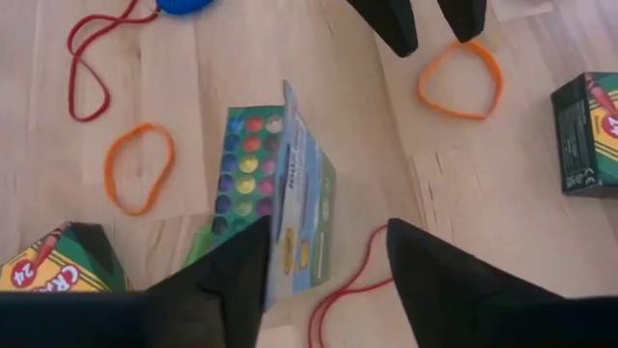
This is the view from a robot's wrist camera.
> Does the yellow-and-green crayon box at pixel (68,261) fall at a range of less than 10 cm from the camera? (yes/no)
No
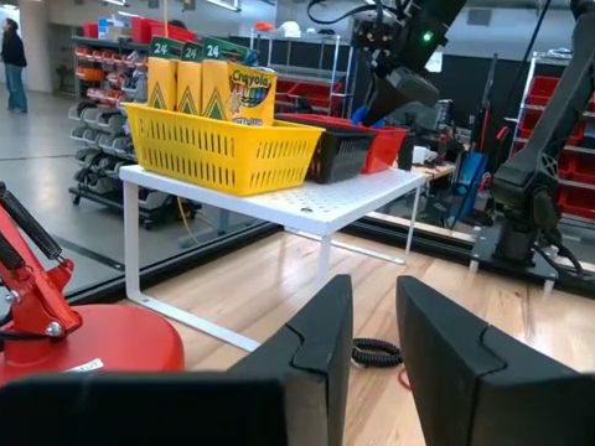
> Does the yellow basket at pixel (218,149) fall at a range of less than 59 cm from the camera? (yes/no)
Yes
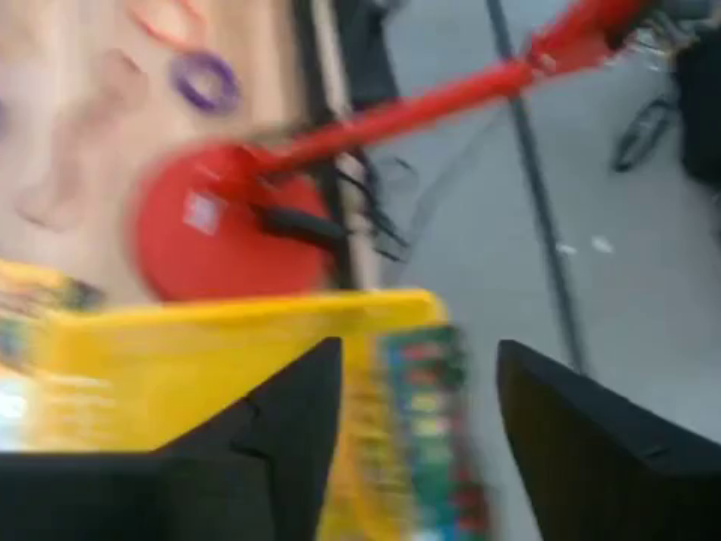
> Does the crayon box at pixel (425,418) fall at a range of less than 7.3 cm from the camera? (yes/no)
No
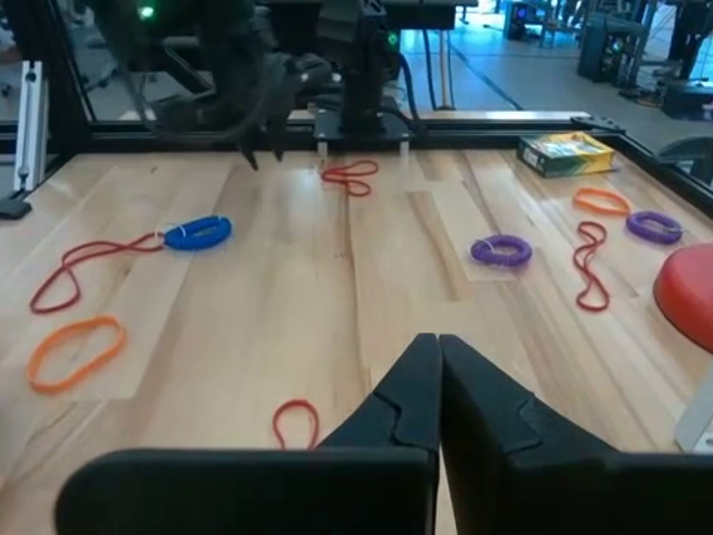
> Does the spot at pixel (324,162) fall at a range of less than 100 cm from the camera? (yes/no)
Yes
